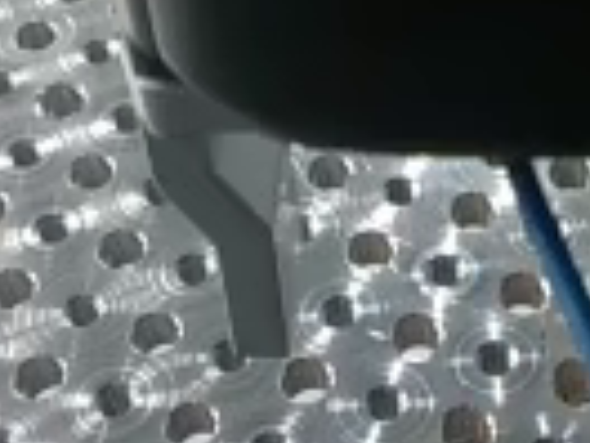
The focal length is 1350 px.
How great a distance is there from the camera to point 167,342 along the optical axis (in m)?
0.239

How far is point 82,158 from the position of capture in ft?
0.862

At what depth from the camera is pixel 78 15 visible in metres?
0.286

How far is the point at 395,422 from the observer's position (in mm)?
218

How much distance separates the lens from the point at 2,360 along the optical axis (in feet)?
0.775

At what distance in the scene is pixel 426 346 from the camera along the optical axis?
0.228m

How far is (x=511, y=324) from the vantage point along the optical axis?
22.6cm

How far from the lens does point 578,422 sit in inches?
8.40
